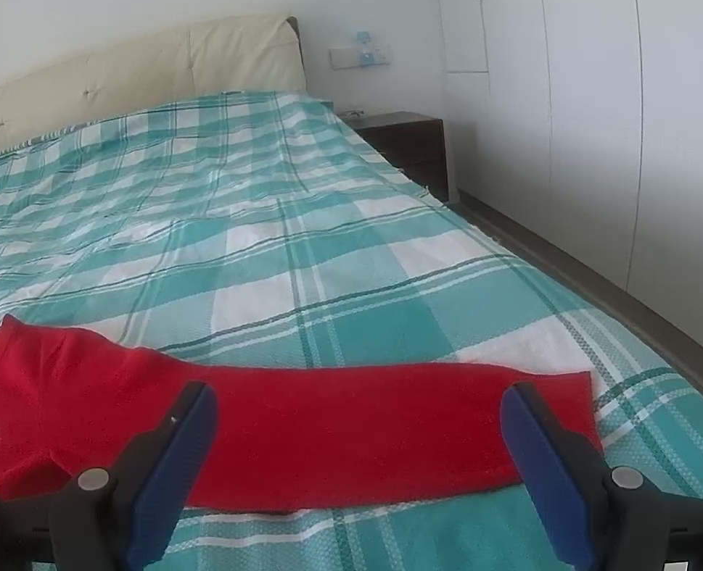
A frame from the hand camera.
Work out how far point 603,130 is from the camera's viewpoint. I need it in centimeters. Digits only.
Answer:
97.9
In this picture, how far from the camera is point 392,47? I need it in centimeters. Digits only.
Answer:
172.0
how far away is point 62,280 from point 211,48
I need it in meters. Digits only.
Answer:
1.228
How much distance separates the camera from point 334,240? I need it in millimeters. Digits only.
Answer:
479
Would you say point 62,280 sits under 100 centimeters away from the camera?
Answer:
yes
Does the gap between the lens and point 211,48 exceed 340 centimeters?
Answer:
no
